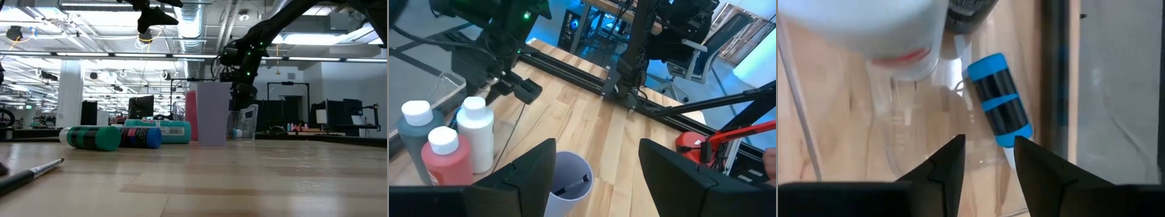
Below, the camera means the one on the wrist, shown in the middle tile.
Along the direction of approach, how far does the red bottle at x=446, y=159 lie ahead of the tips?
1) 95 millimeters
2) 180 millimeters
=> 1) 95 millimeters
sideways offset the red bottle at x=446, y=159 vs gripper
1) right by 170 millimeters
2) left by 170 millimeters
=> 2) left by 170 millimeters
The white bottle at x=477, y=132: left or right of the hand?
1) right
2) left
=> 2) left
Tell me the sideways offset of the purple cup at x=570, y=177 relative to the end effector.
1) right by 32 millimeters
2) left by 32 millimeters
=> 2) left by 32 millimeters
